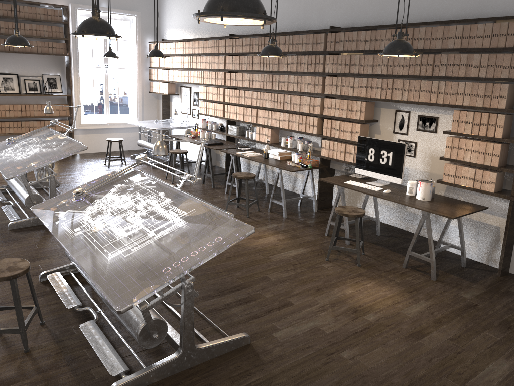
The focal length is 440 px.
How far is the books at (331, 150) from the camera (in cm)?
596.8
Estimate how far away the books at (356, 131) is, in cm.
558.8
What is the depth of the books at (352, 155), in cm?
564.5
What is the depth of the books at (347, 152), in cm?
575.7
